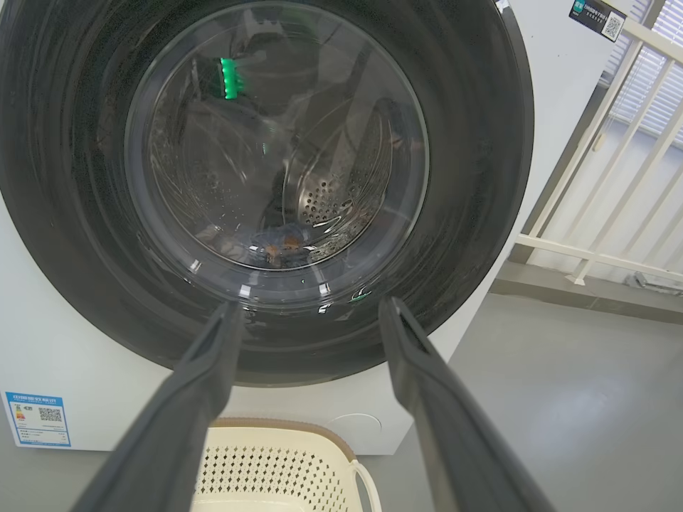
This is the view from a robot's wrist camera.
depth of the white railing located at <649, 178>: 43.0 inches
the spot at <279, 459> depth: 17.1 inches
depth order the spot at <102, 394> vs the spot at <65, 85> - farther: the spot at <102, 394>
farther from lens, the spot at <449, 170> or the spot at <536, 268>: the spot at <536, 268>
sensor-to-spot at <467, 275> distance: 14.5 inches
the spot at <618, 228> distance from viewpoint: 45.3 inches
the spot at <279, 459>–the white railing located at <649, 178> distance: 52.0 inches
